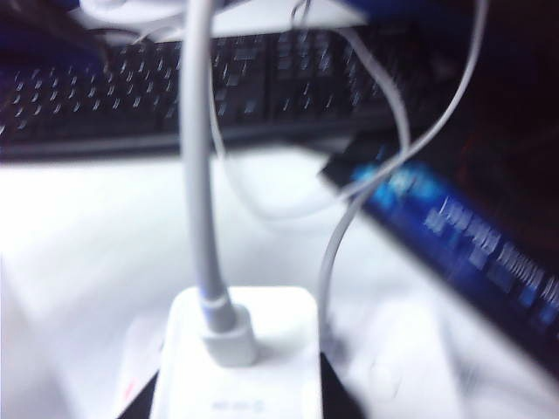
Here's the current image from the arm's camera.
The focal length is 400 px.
> From where the camera stands, is pixel (341, 167) or pixel (393, 401) closer? Tell me briefly.
Pixel (393, 401) is nearer the lens.
> Distance to pixel (431, 66) exceeds distance to pixel (402, 341) by how much? Tell me briefly.
Around 13.4 centimetres, I think.
> Which object, pixel (510, 375) or pixel (492, 218), has more distance to the camera? Tell me briefly.
Pixel (492, 218) is deeper.
> From the camera, how far is pixel (489, 374)? Tell me briefly.
Around 24.0 centimetres.
